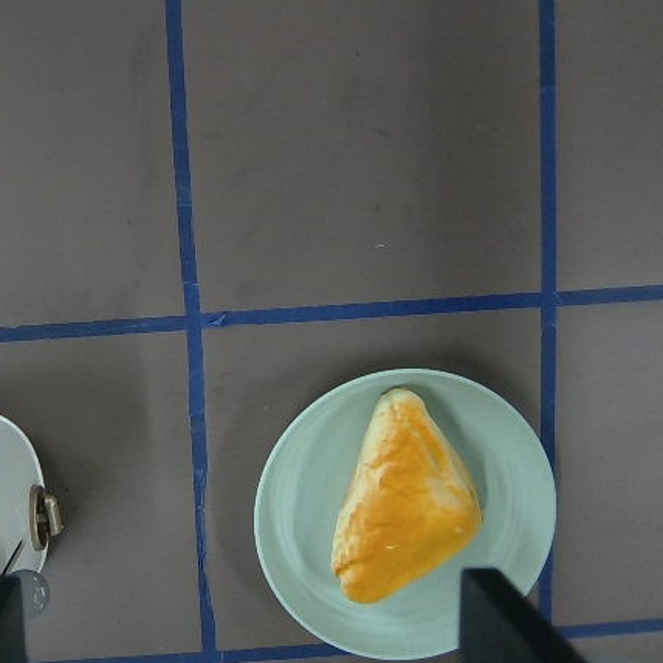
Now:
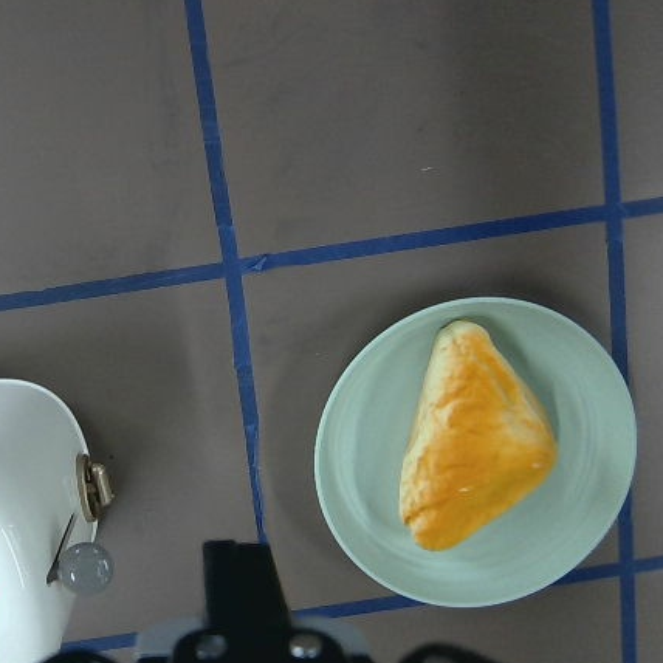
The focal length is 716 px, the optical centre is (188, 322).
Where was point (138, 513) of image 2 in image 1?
[87, 544]
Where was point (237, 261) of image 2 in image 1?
[199, 315]
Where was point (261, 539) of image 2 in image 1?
[200, 580]
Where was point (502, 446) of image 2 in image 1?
[427, 509]
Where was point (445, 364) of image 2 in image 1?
[381, 428]
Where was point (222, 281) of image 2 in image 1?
[183, 332]
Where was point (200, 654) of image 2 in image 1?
on the gripper
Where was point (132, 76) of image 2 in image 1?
[115, 140]
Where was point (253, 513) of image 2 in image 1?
[196, 554]
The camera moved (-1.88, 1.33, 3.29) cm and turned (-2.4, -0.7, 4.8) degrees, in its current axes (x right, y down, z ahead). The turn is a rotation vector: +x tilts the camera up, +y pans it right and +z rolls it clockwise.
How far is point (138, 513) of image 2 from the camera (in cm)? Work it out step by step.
Match in image 1: (87, 544)
Lens distortion: small
With the camera's turn undone = (87, 544) rotated by (2.4, 0.7, -4.8) degrees = (114, 518)
Shift in x = 114 − 138 = -24 px
Pixels from centre = 114 − 188 = -74 px
Depth = (focal length × move right − pixels from centre × move ahead) ÷ shift = (716 × (-1.88) − (-74) × 3.29) ÷ (-24) = (-1346.08 − (-243.46)) ÷ (-24) = -1102.62 ÷ (-24) = 45.9 cm
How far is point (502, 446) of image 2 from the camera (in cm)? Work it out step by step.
Match in image 1: (427, 509)
Lens distortion: small
With the camera's turn undone = (427, 509) rotated by (2.4, 0.7, -4.8) degrees = (448, 457)
Shift in x = 448 − 502 = -54 px
Pixels from centre = 448 − 188 = 260 px
Depth = (focal length × move right − pixels from centre × move ahead) ÷ shift = (716 × (-1.88) − 260 × 3.29) ÷ (-54) = (-1346.08 − 855.4) ÷ (-54) = -2201.48 ÷ (-54) = 40.8 cm
